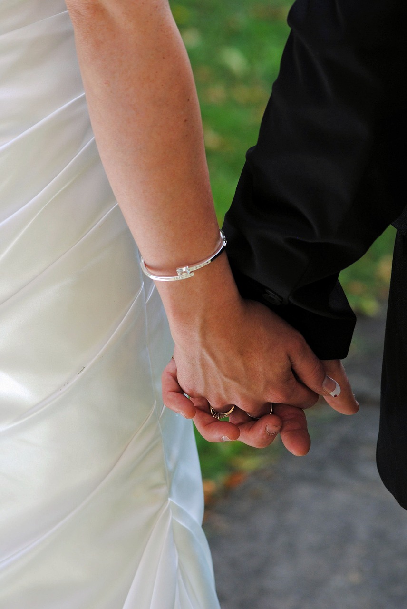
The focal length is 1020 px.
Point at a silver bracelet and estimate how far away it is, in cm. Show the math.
Location: (188, 269)
Edges: (150, 278), (226, 246)
Size in the image = √((226 - 150)² + (278 - 246)²) = 82 px
Actual size ≈ 6.1 cm
Depth = focal length · actual size / size in the image = 1020 · 6.1 / 82 = 75.9 cm
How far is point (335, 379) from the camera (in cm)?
85.2
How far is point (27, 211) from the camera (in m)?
0.765
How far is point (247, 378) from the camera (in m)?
0.795
